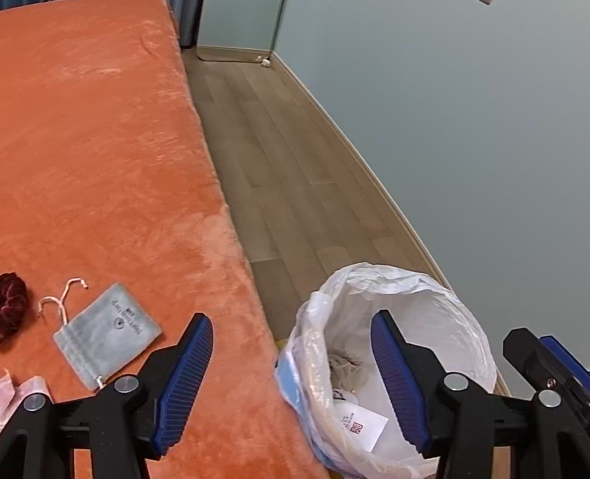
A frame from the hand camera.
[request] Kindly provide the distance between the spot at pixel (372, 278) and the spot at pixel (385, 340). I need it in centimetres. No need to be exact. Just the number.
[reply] 28
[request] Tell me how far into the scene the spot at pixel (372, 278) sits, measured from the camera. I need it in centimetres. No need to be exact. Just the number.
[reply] 37
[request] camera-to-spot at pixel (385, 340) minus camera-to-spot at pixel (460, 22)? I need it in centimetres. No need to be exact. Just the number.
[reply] -70
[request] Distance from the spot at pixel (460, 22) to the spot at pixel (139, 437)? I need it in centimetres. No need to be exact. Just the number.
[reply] 118
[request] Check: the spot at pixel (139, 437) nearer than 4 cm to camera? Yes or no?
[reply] No
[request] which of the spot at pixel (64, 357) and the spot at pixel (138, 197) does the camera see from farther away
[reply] spot at pixel (138, 197)
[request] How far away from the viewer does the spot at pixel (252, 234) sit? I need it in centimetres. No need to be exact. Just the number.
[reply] 105
